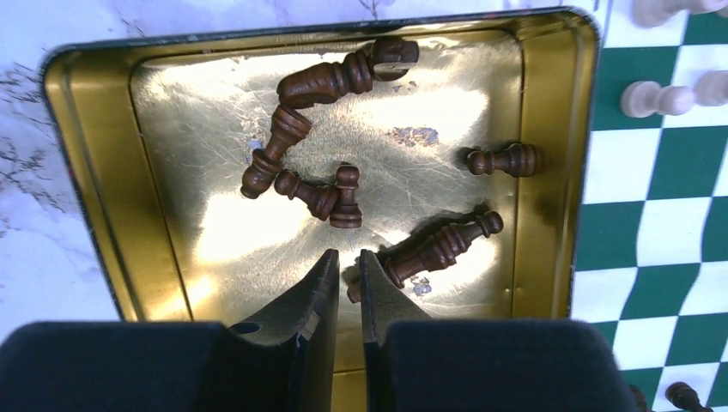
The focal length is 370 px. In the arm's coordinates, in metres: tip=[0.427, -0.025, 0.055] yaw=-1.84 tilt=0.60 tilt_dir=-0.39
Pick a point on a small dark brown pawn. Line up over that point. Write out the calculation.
Small dark brown pawn: at (344, 219)
Going straight down, the gripper lands at: (346, 229)
Gap right in the picture ≈ 0.000 m
Gap up in the picture ≈ 0.009 m
Picture right, in the arm's axes = (cos(yaw), sin(yaw)) = (cos(-1.84), sin(-1.84)) = (-0.266, -0.964)
Picture up, in the arm's axes = (-sin(yaw), cos(yaw)) = (0.964, -0.266)
Move = gap right × picture right + gap up × picture up = 0.000 × (-0.266, -0.964) + 0.009 × (0.964, -0.266) = (0.009, -0.002) m
Goal = tip + move = (0.427, -0.025) + (0.009, -0.002) = (0.436, -0.027) m
Distance to move = √(0.009² + (-0.002)²) = 0.009 m
Lined up before the move (within 0.02 m)? 0.009 < 0.02, so yes
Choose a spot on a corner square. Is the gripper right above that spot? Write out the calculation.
Corner square: at (610, 219)
Going straight down, the gripper lands at: (346, 229)
Gap right in the picture ≈ 0.138 m
Gap up in the picture ≈ 0.002 m
Picture right, in the arm's axes = (cos(yaw), sin(yaw)) = (cos(-1.84), sin(-1.84)) = (-0.266, -0.964)
Picture up, in the arm's axes = (-sin(yaw), cos(yaw)) = (0.964, -0.266)
Move = gap right × picture right + gap up × picture up = 0.138 × (-0.266, -0.964) + 0.002 × (0.964, -0.266) = (-0.035, -0.134) m
Goal = tip + move = (0.427, -0.025) + (-0.035, -0.134) = (0.392, -0.159) m
Distance to move = √((-0.035)² + (-0.134)²) = 0.138 m
Lined up (within 0.02 m)? 0.138 ≥ 0.02, so no
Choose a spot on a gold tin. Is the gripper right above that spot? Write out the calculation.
Gold tin: at (162, 102)
Going straight down, the gripper lands at: (346, 229)
Gap right in the picture ≈ -0.078 m
Gap up in the picture ≈ 0.059 m
Picture right, in the arm's axes = (cos(yaw), sin(yaw)) = (cos(-1.84), sin(-1.84)) = (-0.266, -0.964)
Picture up, in the arm's axes = (-sin(yaw), cos(yaw)) = (0.964, -0.266)
Move = gap right × picture right + gap up × picture up = -0.078 × (-0.266, -0.964) + 0.059 × (0.964, -0.266) = (0.078, 0.059) m
Goal = tip + move = (0.427, -0.025) + (0.078, 0.059) = (0.505, 0.034) m
Distance to move = √(0.078² + 0.059²) = 0.098 m
Lined up (within 0.02 m)? 0.098 ≥ 0.02, so no
